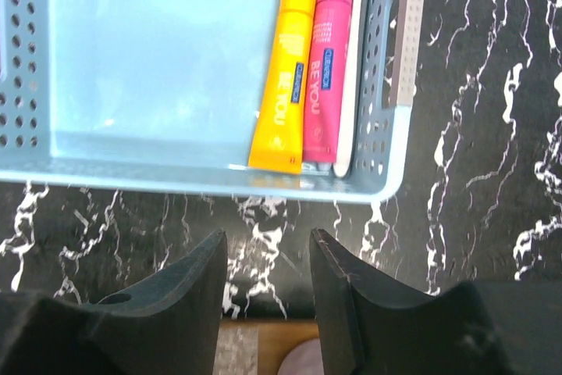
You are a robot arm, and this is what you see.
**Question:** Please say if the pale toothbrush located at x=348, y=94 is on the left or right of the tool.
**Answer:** Right

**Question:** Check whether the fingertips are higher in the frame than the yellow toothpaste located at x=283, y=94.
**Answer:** No

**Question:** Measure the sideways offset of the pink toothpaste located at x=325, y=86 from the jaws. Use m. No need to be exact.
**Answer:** 0.04 m right

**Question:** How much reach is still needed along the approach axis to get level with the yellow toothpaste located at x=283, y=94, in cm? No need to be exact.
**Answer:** Roughly 15 cm

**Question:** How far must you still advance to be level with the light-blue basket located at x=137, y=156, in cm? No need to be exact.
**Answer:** Roughly 14 cm

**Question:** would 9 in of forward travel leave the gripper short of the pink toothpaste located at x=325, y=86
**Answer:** No

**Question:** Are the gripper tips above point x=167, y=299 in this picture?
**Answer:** Yes

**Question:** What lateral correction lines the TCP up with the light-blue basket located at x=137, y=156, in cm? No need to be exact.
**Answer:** 12 cm left

